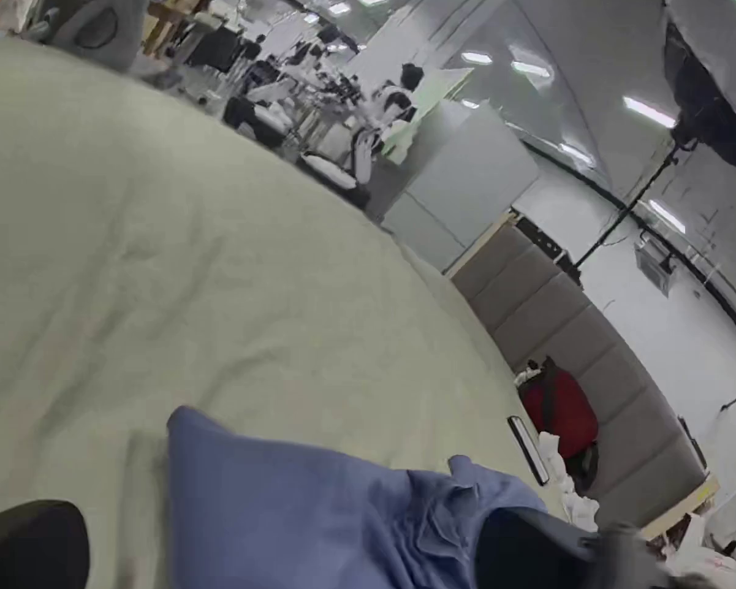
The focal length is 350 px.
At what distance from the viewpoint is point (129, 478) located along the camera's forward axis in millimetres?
116

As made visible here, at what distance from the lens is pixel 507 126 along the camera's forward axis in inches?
119.39

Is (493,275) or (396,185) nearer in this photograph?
(493,275)

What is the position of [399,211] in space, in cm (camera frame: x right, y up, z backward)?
(32.0, 79.3, -331.5)

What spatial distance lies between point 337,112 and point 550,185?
5.894 metres

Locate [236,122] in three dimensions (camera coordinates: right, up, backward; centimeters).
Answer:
(-120.8, 175.8, -307.3)

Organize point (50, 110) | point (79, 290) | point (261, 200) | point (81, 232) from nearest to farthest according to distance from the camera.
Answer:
point (79, 290) < point (81, 232) < point (50, 110) < point (261, 200)

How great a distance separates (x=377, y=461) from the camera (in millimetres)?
266

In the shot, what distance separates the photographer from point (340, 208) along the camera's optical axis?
36.51 inches

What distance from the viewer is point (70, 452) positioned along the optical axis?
102 mm

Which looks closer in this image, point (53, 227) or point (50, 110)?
point (53, 227)

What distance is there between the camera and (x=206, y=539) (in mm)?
114

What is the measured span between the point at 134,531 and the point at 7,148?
357 mm

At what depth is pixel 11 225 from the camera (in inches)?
5.86

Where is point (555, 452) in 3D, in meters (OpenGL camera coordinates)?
(0.477, -0.354, -0.730)

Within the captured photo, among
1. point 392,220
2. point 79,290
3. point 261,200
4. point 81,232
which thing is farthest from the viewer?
point 392,220

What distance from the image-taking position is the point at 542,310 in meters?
1.084

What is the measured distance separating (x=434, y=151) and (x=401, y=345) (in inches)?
121.97

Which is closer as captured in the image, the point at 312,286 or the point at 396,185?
the point at 312,286

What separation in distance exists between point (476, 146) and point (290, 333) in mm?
3333

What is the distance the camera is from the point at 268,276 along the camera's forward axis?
0.359m

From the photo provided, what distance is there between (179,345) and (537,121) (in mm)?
9143

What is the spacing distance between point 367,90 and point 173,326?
9.538 feet
